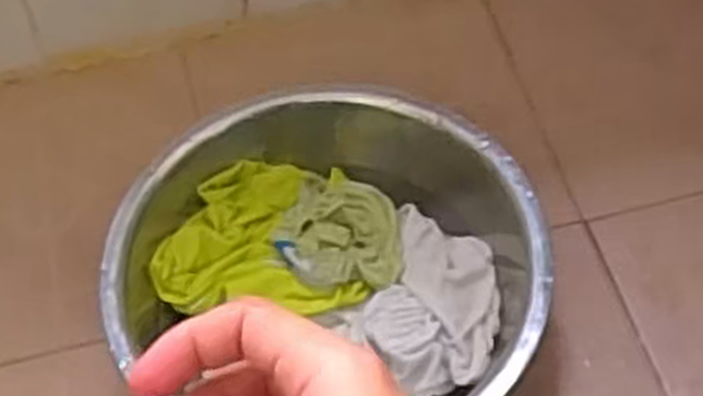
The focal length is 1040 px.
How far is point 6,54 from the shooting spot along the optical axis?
3.217 ft

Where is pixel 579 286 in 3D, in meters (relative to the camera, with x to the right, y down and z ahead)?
(0.186, 0.072, 0.860)

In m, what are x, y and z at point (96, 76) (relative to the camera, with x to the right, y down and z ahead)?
(-0.249, -0.119, 1.001)

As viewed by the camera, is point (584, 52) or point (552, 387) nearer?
point (552, 387)

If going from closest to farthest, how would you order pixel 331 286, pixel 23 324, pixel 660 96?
pixel 331 286 < pixel 23 324 < pixel 660 96

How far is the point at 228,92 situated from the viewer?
990mm

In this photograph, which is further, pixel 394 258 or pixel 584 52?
pixel 584 52

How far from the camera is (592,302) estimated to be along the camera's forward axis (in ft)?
2.792

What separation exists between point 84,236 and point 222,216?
0.147 meters

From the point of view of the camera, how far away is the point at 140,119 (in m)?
0.972

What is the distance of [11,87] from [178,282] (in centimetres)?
31.8

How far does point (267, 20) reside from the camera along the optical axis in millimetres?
1016

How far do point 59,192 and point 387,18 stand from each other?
0.357 m

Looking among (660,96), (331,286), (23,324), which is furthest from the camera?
(660,96)

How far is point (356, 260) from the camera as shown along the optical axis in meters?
0.783

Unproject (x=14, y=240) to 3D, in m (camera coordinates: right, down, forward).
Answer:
(-0.301, 0.038, 0.912)

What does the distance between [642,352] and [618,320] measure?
0.032m

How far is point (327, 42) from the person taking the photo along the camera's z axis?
100.8 centimetres

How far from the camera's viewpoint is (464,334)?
0.759 metres

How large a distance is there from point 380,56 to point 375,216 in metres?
0.240

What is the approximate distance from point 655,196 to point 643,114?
0.088 metres

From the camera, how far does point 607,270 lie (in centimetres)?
87.0
